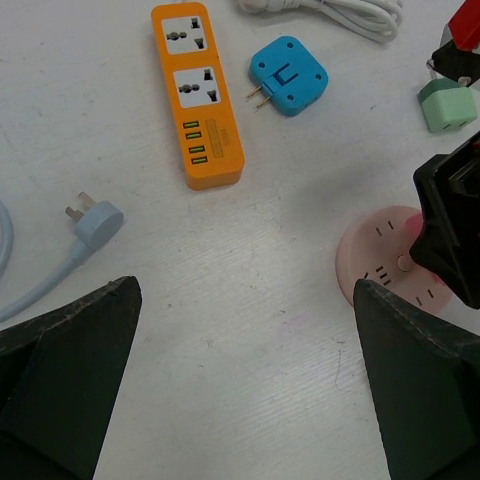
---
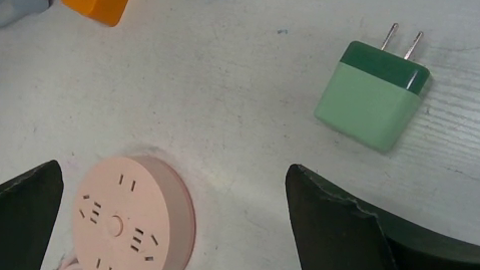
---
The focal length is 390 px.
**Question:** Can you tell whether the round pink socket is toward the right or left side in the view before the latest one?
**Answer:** right

